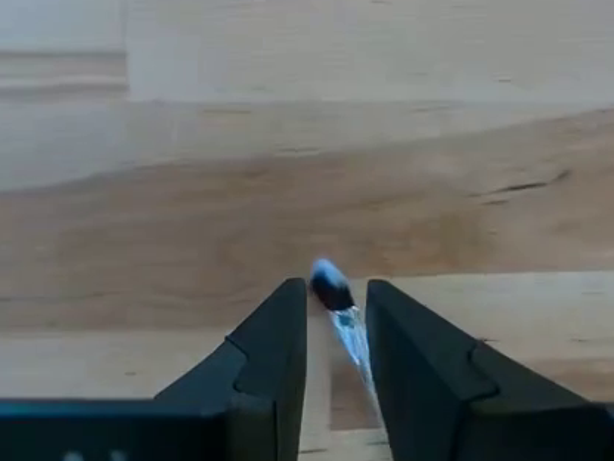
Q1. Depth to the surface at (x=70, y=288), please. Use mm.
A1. around 118 mm

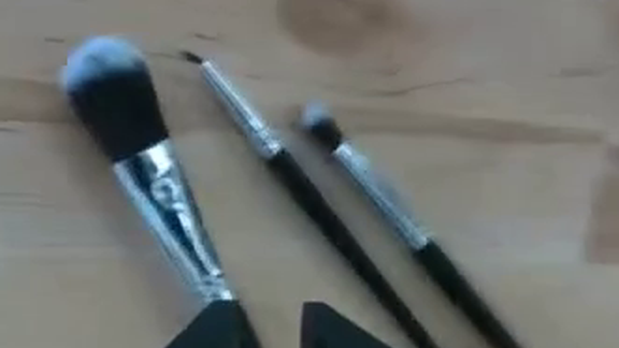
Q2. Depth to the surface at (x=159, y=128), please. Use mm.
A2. around 146 mm

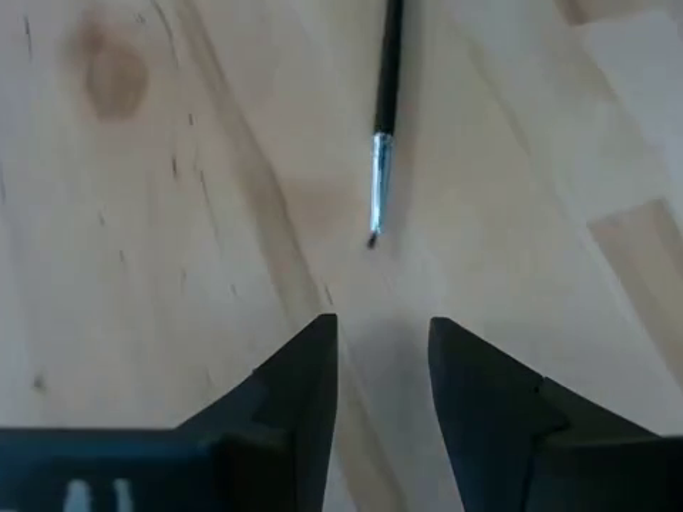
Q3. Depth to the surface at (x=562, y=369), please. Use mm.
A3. around 126 mm

